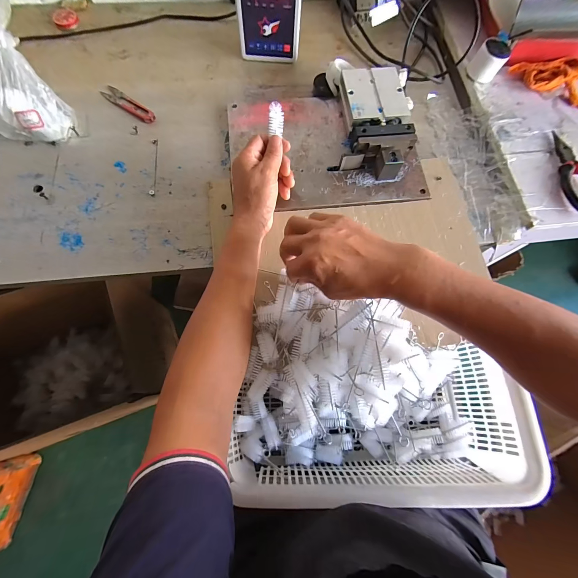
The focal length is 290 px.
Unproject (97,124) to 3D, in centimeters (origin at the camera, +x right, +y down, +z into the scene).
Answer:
(-33.7, -29.0, 50.4)

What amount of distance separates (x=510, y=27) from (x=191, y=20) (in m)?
0.615

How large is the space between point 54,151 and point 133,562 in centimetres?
58.9

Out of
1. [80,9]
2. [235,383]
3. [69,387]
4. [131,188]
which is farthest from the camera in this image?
[69,387]

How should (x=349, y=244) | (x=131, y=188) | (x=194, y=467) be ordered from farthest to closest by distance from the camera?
(x=131, y=188), (x=349, y=244), (x=194, y=467)

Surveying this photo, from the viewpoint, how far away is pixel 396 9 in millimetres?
576

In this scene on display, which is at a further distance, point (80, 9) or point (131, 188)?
point (80, 9)

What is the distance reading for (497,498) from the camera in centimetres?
33.0

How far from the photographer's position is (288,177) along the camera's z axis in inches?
16.50

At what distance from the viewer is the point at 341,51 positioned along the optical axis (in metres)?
0.588

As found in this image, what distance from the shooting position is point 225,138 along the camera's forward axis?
0.501 metres

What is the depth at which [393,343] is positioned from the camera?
13.28 inches

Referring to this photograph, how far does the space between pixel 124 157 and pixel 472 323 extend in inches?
22.04

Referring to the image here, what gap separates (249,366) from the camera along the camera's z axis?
14.41 inches

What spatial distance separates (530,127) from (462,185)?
0.192 metres

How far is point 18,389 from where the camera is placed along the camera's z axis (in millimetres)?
926

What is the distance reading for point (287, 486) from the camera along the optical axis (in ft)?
1.139

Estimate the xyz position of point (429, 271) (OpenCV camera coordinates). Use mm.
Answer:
(131, -17, 267)

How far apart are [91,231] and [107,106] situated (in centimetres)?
25.3

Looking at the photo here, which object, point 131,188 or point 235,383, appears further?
point 131,188

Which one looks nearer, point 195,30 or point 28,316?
point 195,30

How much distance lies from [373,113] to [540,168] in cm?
31.0

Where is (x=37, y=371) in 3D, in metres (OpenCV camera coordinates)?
(-0.742, 0.244, 0.844)
